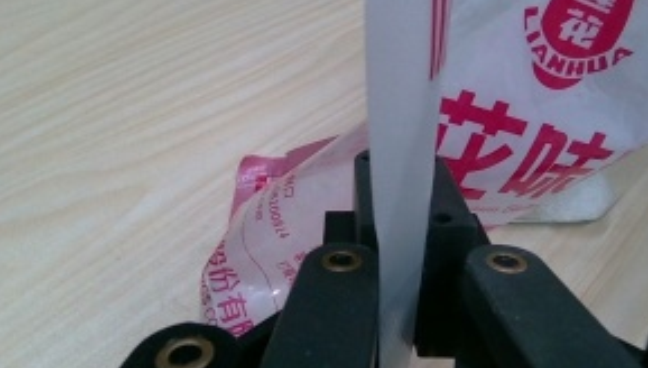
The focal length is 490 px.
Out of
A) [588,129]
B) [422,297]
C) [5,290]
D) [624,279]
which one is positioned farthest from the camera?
[624,279]

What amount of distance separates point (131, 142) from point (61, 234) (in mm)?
51

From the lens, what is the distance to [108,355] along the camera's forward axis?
0.547 ft

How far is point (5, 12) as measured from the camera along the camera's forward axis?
0.27 metres

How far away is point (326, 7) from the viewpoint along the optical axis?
12.11 inches

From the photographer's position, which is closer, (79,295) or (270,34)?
(79,295)

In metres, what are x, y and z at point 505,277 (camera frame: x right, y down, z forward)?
(0.027, 0.014, 0.069)

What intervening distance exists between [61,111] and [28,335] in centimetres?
10.8

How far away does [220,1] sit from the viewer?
300mm

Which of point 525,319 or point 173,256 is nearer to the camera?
point 525,319

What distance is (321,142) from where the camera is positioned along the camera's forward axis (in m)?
0.23

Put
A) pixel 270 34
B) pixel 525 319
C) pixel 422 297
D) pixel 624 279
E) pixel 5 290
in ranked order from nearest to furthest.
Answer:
1. pixel 525 319
2. pixel 422 297
3. pixel 5 290
4. pixel 624 279
5. pixel 270 34

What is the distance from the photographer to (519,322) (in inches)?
2.34

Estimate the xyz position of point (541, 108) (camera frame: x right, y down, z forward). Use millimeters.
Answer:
(68, -23, 146)

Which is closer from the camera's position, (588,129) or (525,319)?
(525,319)

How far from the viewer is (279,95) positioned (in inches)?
9.95

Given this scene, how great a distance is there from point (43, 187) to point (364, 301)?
7.27 inches

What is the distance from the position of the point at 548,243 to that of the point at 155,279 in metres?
0.17

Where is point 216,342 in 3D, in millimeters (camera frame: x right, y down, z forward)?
(-13, 20, 62)

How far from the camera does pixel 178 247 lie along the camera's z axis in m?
0.19

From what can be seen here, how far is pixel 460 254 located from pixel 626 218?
189 mm

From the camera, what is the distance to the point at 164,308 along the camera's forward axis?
7.03 inches

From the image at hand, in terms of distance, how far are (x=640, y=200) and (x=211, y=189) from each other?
0.21 m
